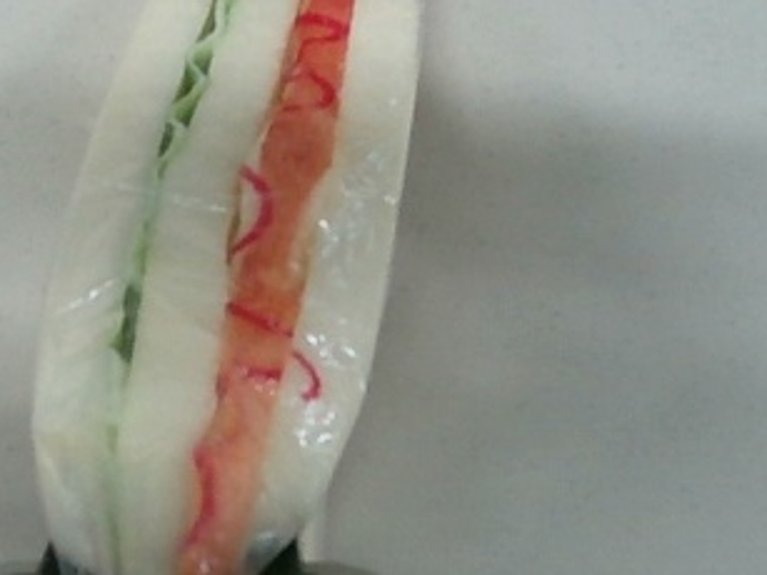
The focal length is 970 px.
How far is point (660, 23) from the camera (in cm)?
18.5
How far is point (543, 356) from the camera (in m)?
0.206
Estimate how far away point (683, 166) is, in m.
0.193
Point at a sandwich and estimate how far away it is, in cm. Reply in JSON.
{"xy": [233, 323], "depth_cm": 12.9}
